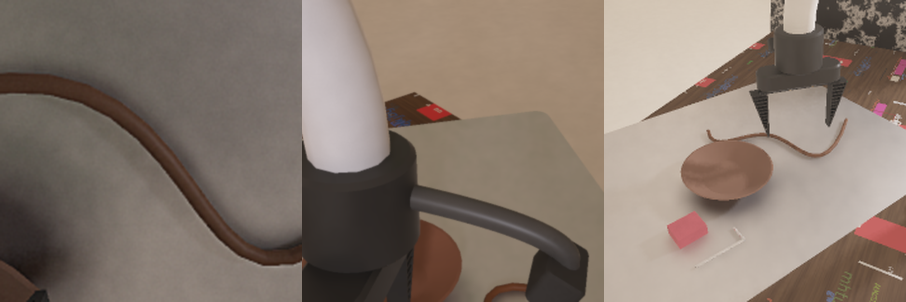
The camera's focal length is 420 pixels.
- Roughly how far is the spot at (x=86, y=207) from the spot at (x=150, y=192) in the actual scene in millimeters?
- Close to 27 mm.
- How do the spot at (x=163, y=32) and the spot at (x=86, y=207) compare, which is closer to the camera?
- The spot at (x=163, y=32) is the nearer one.
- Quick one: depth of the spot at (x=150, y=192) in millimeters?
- It's 170 mm away.
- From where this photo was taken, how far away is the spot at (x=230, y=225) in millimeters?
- Roughly 176 mm.
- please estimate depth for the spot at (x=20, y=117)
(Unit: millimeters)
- 157 mm from the camera.
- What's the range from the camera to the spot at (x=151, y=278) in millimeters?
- Roughly 192 mm from the viewpoint.
